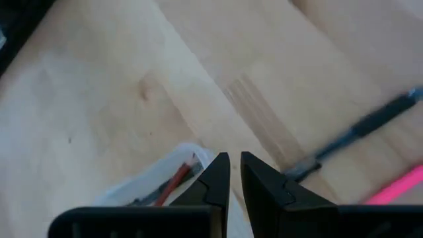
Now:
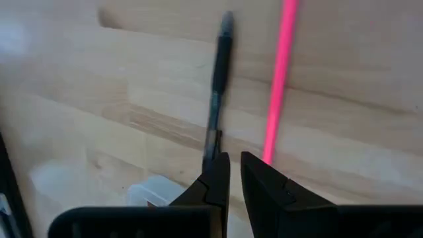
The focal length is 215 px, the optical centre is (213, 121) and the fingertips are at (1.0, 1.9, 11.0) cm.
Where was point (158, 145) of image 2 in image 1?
[235, 126]
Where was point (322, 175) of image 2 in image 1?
out of view
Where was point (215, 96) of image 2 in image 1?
[349, 135]
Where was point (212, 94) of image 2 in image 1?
[349, 131]
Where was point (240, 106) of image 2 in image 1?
[354, 159]
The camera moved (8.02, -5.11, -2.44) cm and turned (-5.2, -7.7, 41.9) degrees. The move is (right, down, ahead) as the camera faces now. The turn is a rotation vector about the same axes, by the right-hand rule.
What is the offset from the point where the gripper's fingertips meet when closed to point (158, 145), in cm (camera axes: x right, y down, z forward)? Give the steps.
Same point in image 1: (235, 126)
Lens distortion: small
Without the rotation = (235, 126) rotated by (5.2, 7.7, -41.9) degrees = (253, 81)
Shift in x = 253 - 158 = 95 px
Pixels from centre = 253 - 213 = 40 px
Depth = (focal length * move right - pixels from centre * move ahead) / shift = (215 * 8.02 - 40 * (-2.44)) / 95 = (1724.3 - (-97.6)) / 95 = 1821.9 / 95 = 19.2 cm
Right of the camera = (x - centre x) * depth / focal length = (158 - 213) * 19.2 / 215 = -4.9 cm
Down from the camera = (y - centre y) * depth / focal length = (145 - 121) * 19.2 / 215 = 2.1 cm
Offset = (right, down, depth) - fingertips = (-4.9, 2.1, 19.2) - (1.0, 1.9, 11.0) = (-5.9, 0.2, 8.2) cm
Between the fingers? no
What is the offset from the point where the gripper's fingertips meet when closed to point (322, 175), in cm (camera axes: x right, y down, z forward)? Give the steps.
Same point in image 1: out of view, so can't triangulate
Estimated depth ≈ 14.1 cm
Right of the camera = (x - centre x) * depth / focal length = (322 - 213) * 14.1 / 215 = 7.1 cm
Down from the camera = (y - centre y) * depth / focal length = (175 - 121) * 14.1 / 215 = 3.5 cm
Offset = (right, down, depth) - fingertips = (7.1, 3.5, 14.1) - (1.0, 1.9, 11.0) = (6.1, 1.6, 3.1) cm
Between the fingers? no
